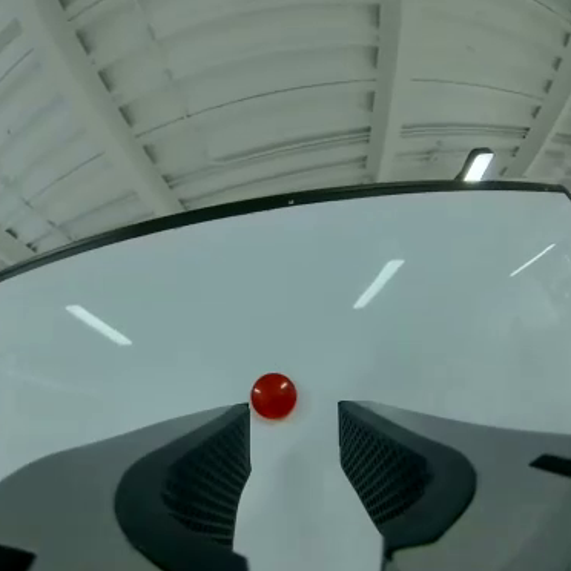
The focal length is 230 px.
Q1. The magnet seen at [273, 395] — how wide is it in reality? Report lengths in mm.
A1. 30 millimeters

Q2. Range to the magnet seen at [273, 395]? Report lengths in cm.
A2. 14.2 centimeters

